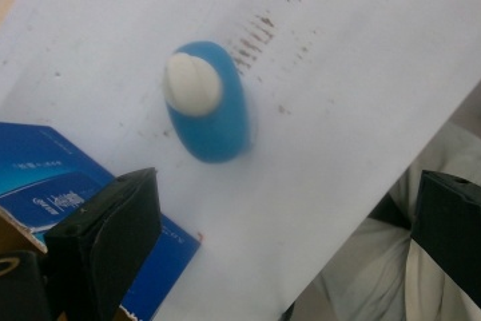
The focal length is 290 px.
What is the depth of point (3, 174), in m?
0.240
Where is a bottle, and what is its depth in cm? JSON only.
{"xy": [210, 100], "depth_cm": 16.5}
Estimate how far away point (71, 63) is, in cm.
35.6
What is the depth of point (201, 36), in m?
0.345
